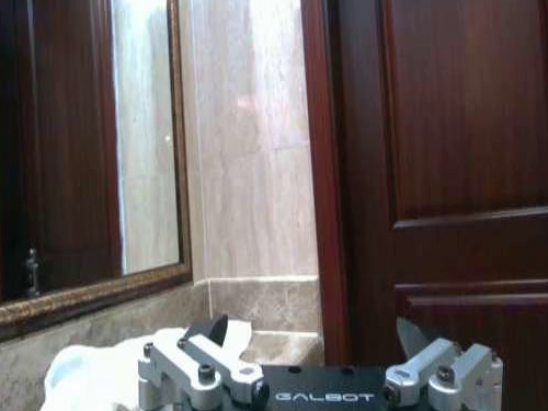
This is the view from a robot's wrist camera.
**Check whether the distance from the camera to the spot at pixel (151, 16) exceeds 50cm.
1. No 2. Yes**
2. Yes

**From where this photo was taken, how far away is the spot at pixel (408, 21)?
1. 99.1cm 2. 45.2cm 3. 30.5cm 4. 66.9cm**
1. 99.1cm

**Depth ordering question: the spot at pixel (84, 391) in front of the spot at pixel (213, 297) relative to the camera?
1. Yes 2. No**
1. Yes

